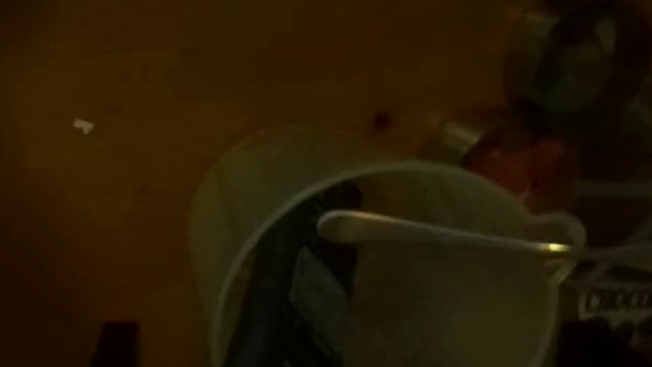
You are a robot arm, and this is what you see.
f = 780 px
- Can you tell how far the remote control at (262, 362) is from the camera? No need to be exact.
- 0.25 m.
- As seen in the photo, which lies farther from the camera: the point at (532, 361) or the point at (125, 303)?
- The point at (125, 303).
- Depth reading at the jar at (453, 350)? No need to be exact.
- 0.35 m.
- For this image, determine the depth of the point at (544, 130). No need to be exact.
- 0.43 m.
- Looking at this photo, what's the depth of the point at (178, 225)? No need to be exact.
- 0.37 m.
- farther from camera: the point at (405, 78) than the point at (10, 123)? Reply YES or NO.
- YES.
